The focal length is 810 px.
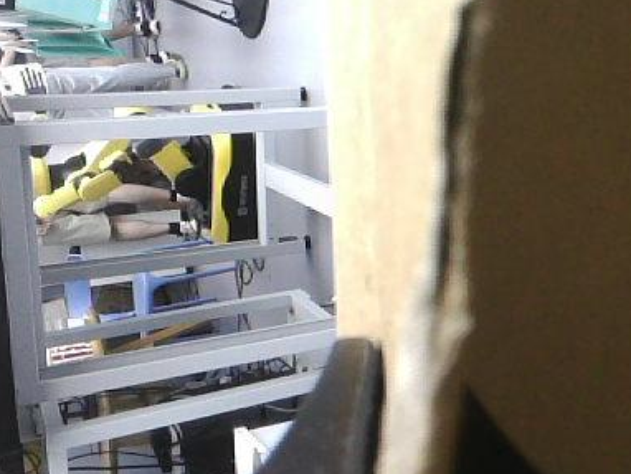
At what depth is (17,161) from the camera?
1.86m

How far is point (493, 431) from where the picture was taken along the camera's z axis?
87mm

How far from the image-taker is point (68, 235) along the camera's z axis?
329.5 cm

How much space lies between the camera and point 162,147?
10.737ft

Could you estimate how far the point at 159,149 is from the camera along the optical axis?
326.9 centimetres

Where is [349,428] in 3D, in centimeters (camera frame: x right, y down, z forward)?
(0.4, 2.1, 9.0)

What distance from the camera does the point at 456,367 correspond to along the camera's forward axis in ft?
0.29

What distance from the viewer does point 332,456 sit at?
85 mm

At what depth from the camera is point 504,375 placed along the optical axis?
89mm

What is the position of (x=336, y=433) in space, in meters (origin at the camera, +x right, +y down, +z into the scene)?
(0.002, 0.021, 0.089)

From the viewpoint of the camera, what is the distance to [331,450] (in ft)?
0.28

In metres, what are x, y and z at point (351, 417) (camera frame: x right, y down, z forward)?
(0.004, 0.020, 0.092)
